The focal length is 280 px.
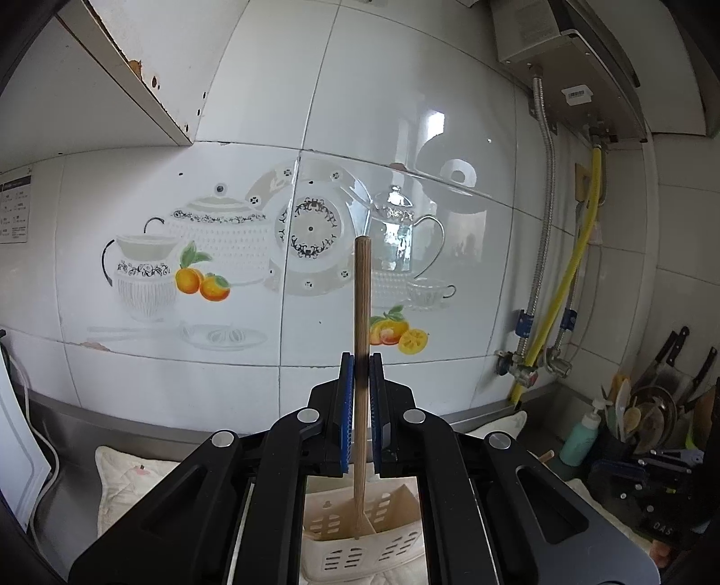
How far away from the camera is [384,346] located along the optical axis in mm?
359

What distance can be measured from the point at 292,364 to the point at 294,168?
22.8cm

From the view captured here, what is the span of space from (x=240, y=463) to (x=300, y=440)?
0.020 m

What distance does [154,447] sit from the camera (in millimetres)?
252

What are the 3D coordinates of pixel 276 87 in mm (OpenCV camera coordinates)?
(-98, -232, 243)

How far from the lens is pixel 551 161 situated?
32.5cm

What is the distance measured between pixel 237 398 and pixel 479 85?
0.580m

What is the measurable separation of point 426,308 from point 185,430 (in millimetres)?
377

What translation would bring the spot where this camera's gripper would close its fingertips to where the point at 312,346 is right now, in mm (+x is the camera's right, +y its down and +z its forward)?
(-60, 32, 195)

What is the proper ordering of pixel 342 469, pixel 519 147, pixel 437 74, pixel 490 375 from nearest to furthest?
pixel 342 469, pixel 437 74, pixel 519 147, pixel 490 375

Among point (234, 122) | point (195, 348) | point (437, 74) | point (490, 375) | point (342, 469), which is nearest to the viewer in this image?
point (342, 469)

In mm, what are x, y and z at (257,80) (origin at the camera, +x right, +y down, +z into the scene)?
(-120, -240, 232)

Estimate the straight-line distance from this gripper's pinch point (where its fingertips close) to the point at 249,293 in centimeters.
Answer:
20.2

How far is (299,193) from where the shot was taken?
0.282 m

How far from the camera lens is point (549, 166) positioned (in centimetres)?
33.0

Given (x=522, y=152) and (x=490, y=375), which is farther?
(x=490, y=375)

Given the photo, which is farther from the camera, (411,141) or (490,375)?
(490,375)

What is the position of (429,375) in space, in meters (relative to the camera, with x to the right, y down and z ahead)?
(0.100, 0.127, 0.398)

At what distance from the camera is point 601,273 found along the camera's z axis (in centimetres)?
47.4

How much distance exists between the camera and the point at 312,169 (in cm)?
28.2

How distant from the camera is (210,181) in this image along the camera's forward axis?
0.246m

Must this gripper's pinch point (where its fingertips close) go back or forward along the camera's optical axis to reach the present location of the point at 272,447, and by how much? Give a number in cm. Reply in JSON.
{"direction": "back", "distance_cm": 6.8}

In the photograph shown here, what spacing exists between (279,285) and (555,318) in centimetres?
48.5

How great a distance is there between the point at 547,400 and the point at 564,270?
314 mm

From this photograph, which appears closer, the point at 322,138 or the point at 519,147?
the point at 322,138

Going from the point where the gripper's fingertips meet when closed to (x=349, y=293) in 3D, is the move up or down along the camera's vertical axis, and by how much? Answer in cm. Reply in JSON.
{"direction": "up", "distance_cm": 3.2}

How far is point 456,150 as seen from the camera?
33.4 cm
